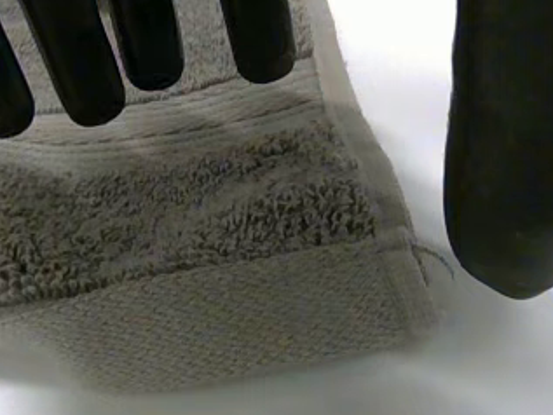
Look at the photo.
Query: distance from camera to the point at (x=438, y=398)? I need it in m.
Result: 0.143
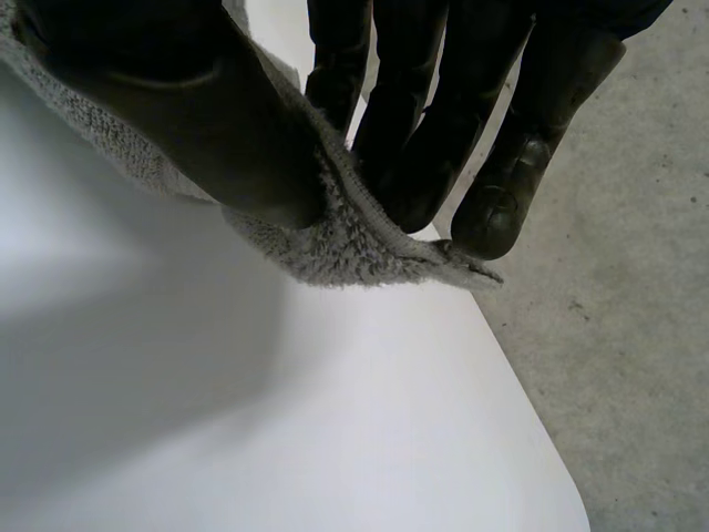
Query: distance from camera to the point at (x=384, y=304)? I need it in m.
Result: 0.354
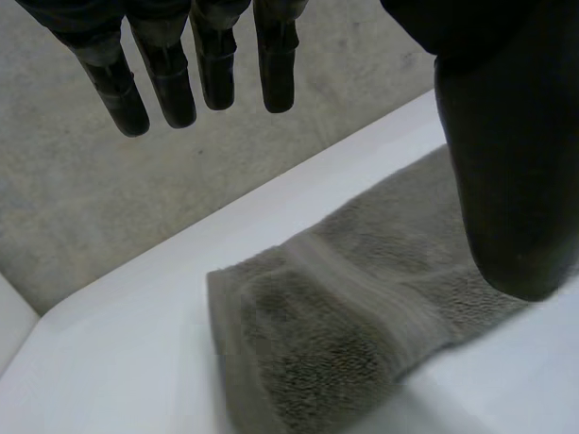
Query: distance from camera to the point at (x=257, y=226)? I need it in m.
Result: 0.481
